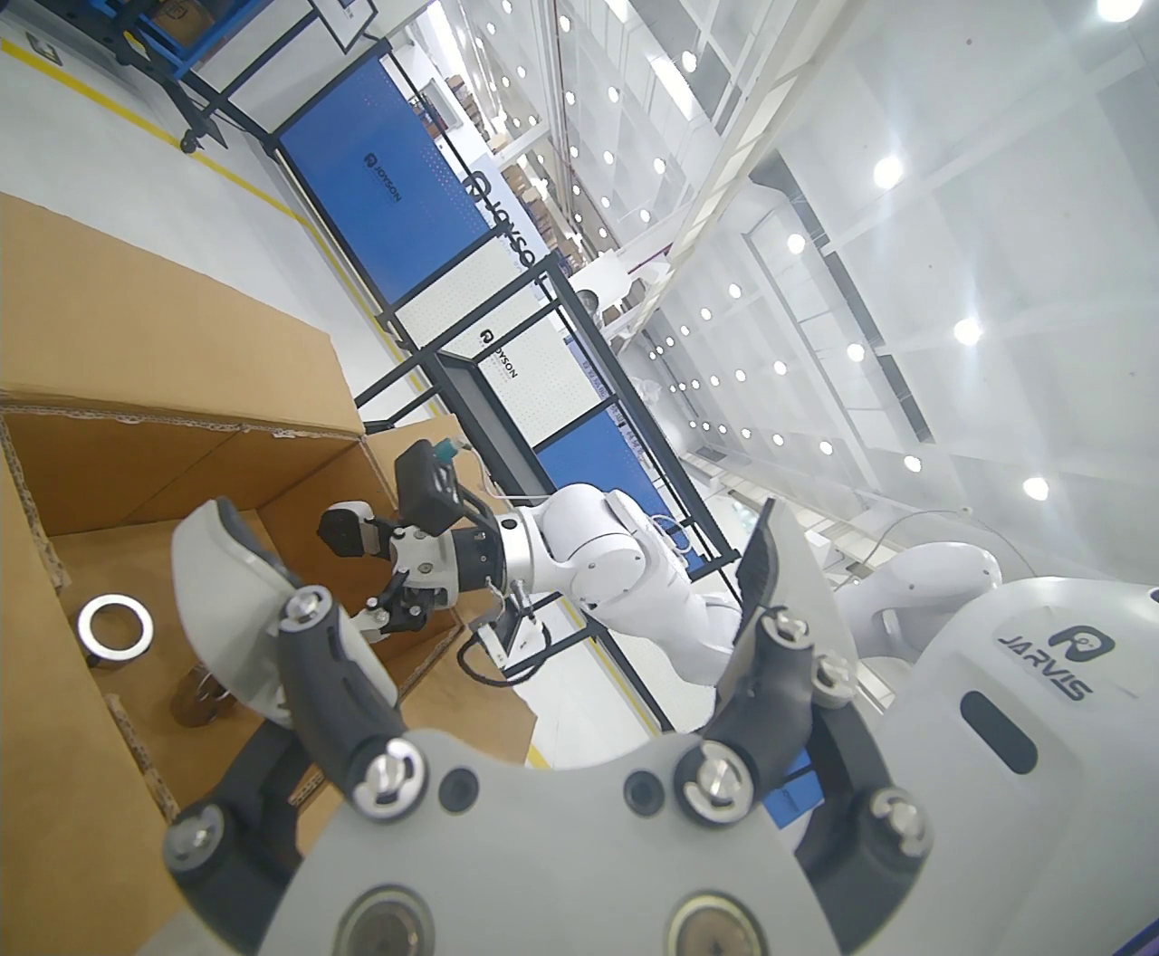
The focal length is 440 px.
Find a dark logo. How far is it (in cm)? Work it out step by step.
Position in the image: (372, 160)
Endpoints: (366, 154), (397, 202)
Apparent span = sqrt((397 - 366)^2 + (202 - 154)^2) = 57 px
True span ≈ 38.9 cm
Distance from the camera = focal length * true span / apparent span = 440 * 38.9 / 57 = 300.3 cm
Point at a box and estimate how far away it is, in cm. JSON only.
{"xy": [150, 389], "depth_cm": 24.1}
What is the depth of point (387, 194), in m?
2.84
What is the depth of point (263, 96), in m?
2.53
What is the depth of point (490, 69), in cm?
473.2
